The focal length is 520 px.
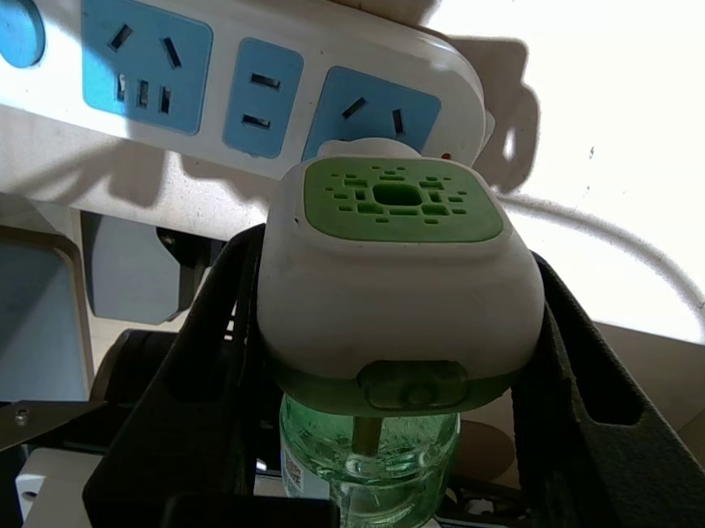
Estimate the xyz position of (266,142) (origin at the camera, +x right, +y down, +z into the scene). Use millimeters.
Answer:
(-30, -42, 183)

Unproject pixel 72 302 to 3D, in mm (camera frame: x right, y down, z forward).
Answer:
(-632, 88, 1154)

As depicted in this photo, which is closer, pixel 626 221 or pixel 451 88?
pixel 451 88

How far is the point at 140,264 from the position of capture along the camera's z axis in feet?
2.82

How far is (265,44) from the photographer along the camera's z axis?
162 millimetres

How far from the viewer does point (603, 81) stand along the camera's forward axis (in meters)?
0.20

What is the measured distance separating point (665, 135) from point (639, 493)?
180 millimetres

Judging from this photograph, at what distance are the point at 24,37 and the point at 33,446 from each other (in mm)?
266

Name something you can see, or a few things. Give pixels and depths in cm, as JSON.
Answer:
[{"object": "white power strip", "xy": [61, 85], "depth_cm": 16.9}]

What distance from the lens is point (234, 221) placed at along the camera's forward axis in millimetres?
233

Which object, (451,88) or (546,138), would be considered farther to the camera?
(546,138)

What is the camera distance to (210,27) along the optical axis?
6.24 inches

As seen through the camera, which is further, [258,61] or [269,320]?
[258,61]

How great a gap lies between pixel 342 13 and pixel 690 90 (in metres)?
0.13

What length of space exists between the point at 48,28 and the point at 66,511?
0.868ft

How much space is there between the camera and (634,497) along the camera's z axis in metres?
0.07

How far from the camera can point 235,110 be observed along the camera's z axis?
0.574ft

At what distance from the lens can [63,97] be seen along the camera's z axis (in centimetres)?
17.2
